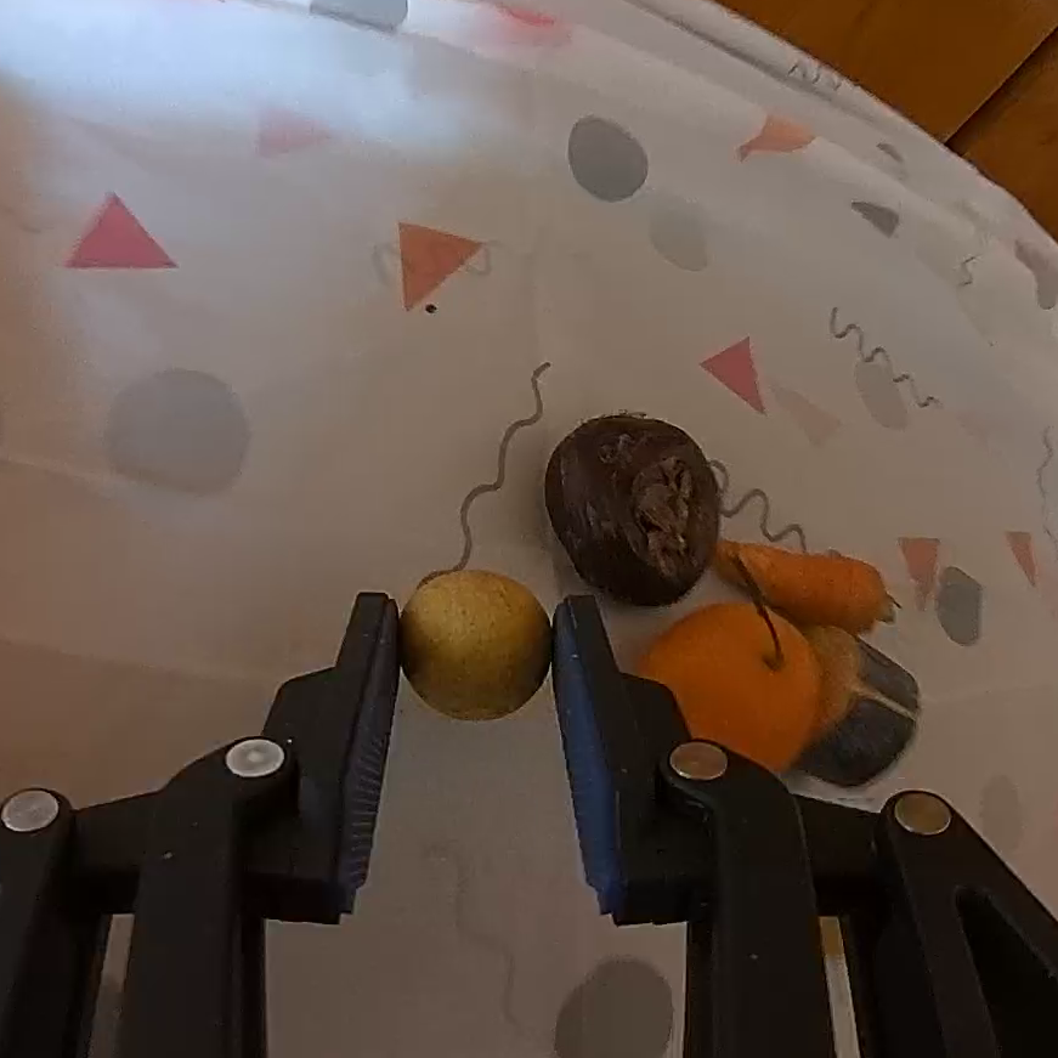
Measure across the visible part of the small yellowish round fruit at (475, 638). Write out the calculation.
Real size: about 2.5 cm
Opposite edges: (475, 570), (475, 722)
Size in pixels = 722 - 570 = 152 px
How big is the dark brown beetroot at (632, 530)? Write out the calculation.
Real size: about 4.4 cm
Opposite edges: (632, 414), (632, 605)
Size in pixels = 605 - 414 = 191 px
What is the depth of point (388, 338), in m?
0.181
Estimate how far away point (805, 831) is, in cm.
6.5
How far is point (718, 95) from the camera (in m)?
0.246
